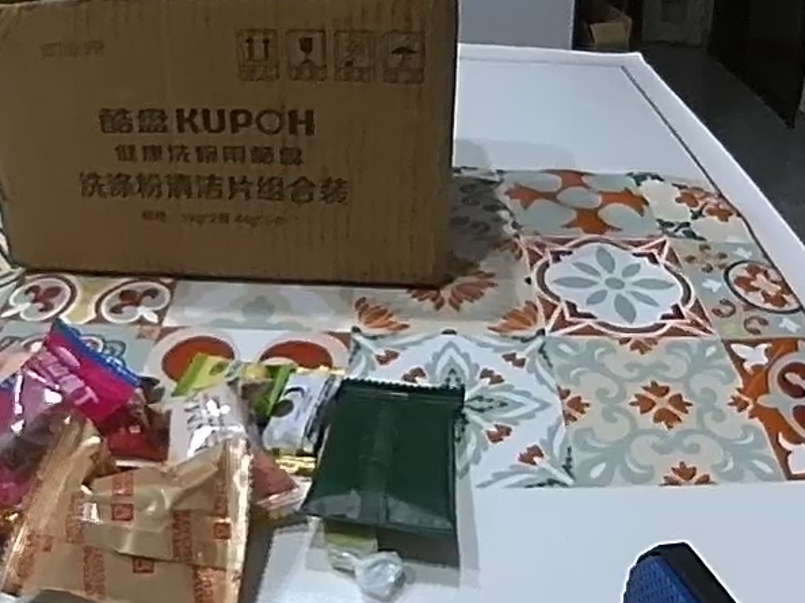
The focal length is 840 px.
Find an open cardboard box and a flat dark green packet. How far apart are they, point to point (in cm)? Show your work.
Open cardboard box: at (224, 126), depth: about 37.9 cm
Flat dark green packet: at (389, 472), depth: about 29.1 cm
Offset across the image: about 15.5 cm
Depth offset = 37.9 - 29.1 = 8.8 cm
Straight-line distance = sqrt(offset across the image^2 + depth offset^2) = sqrt(15.5^2 + 8.8^2) = 17.8 cm
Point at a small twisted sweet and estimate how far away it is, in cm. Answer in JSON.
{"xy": [380, 573], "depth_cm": 26.5}
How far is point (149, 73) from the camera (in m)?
0.369
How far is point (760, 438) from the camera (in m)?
0.310
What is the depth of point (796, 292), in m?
0.398
